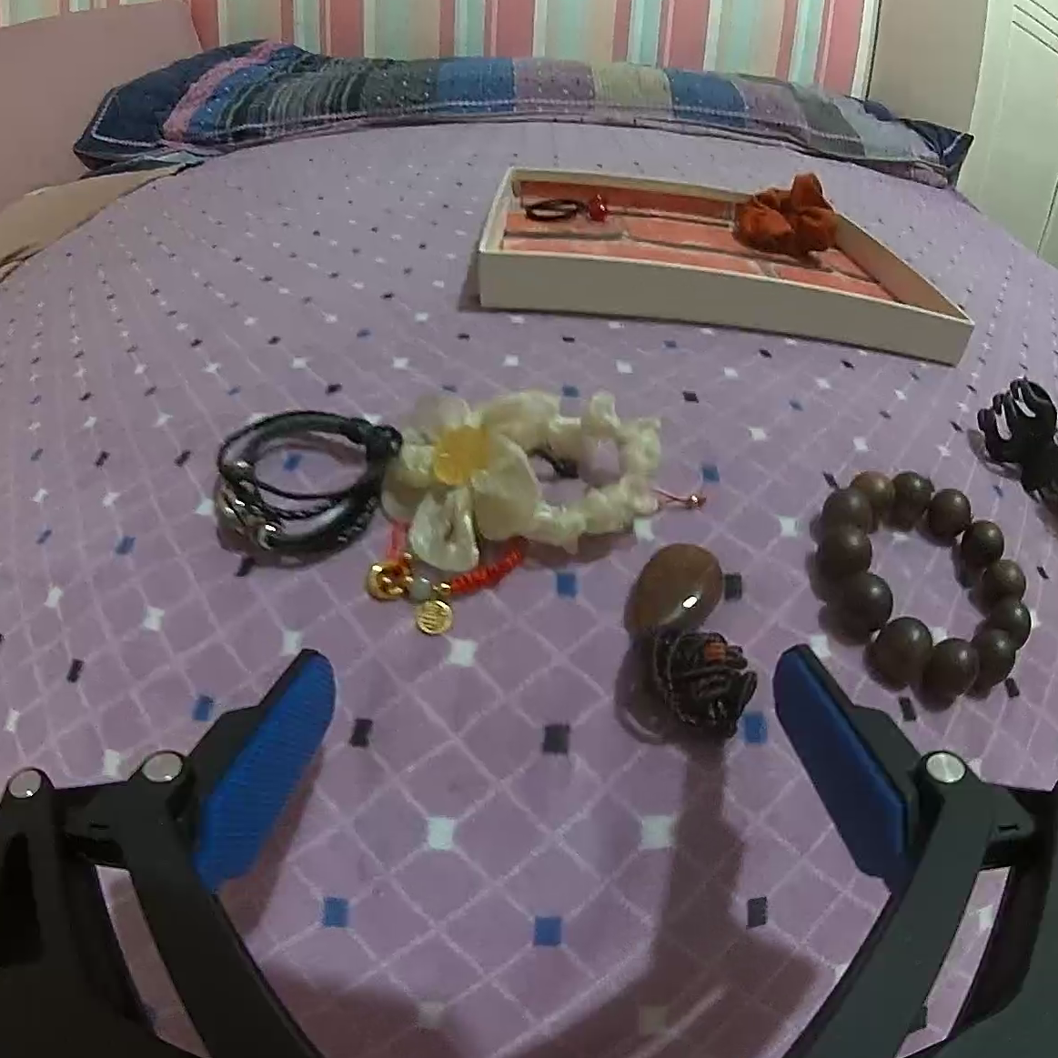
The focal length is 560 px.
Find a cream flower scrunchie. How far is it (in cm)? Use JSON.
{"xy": [460, 480], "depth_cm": 16.3}
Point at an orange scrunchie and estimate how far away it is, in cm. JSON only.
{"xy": [794, 222], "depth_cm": 41.0}
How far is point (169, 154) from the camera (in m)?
0.872
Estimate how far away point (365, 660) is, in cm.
14.5
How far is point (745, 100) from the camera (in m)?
0.952
